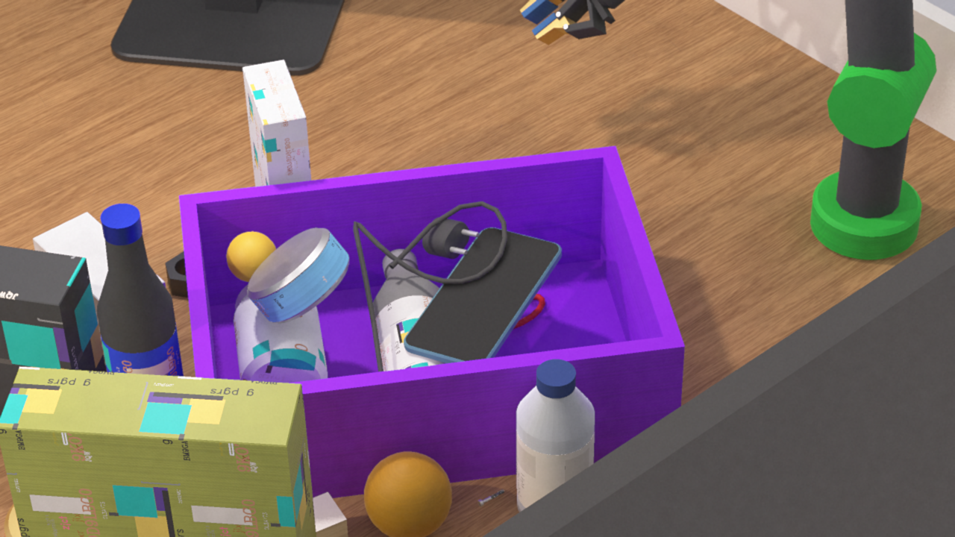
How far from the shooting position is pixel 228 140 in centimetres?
210.2

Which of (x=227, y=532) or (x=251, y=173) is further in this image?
(x=251, y=173)

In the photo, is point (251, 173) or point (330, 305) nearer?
point (330, 305)

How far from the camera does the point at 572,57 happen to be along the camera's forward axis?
2197 millimetres

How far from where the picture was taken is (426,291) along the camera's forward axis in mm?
1825

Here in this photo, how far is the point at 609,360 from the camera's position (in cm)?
169.4

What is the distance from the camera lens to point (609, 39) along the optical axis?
2219 millimetres

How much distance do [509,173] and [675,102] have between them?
0.322 m

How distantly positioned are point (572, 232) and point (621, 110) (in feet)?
0.793

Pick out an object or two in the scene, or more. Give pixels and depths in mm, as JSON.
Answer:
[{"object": "ball", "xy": [407, 495], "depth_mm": 1663}]

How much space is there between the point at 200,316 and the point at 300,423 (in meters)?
0.302

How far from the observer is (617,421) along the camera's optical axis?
1.740 metres

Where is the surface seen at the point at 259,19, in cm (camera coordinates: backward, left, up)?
(-223.9, 22.5, 25.7)

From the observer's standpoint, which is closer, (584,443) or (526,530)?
(526,530)

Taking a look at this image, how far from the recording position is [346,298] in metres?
1.921

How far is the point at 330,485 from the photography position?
173.4 cm

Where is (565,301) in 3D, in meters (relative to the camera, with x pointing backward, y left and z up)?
(-1.914, -0.077, -0.029)

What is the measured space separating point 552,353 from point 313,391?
0.619 ft
